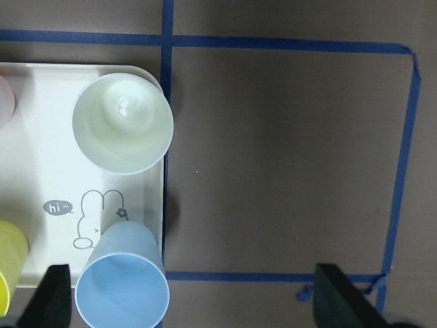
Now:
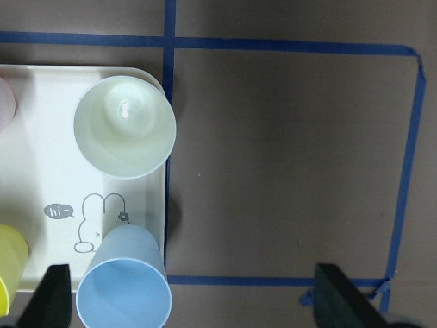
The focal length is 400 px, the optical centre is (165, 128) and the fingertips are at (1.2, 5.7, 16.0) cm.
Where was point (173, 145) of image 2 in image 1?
[170, 142]
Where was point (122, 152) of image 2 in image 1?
[121, 149]
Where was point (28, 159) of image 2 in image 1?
[28, 156]
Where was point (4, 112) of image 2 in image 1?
[4, 109]
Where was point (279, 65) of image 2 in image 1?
[276, 63]
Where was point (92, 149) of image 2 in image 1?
[91, 146]
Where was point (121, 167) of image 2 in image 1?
[119, 164]
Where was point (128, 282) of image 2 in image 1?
[127, 277]
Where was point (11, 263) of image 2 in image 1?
[11, 259]
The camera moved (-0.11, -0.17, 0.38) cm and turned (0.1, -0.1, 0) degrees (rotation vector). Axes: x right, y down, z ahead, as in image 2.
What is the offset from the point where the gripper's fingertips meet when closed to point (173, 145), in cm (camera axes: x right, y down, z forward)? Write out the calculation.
In image 1: (170, 142)
Lens distortion: small
Corrected for the turn = (170, 142) rotated by (-0.1, 0.1, 0) degrees = (171, 143)
Disparity in x = 171 − 173 = -2 px, too small to triangulate
Depth by eye ≈ 29.7 cm
Right of the camera = (x − centre x) × depth / focal length = (173 − 165) × 29.7 / 400 = 0.6 cm
Down from the camera = (y − centre y) × depth / focal length = (145 − 128) × 29.7 / 400 = 1.3 cm
From the fingertips = (right, down, depth) − fingertips = (0.6, 1.3, 29.7) − (1.2, 5.7, 16.0) = (-0.6, -4.4, 13.7) cm
Between the fingers? no
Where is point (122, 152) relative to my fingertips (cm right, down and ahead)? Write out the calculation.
In image 1: (121, 149)
Lens distortion: small
Corrected for the turn = (121, 149) rotated by (-0.1, 0.1, 0) degrees = (122, 150)
Disparity in y = 150 − 152 = -2 px, too small to triangulate
Depth by eye ≈ 35.5 cm
Right of the camera = (x − centre x) × depth / focal length = (122 − 165) × 35.5 / 400 = -3.8 cm
Down from the camera = (y − centre y) × depth / focal length = (152 − 128) × 35.5 / 400 = 2.1 cm
From the fingertips = (right, down, depth) − fingertips = (-3.8, 2.1, 35.5) − (1.2, 5.7, 16.0) = (-5.0, -3.6, 19.5) cm
Between the fingers? no
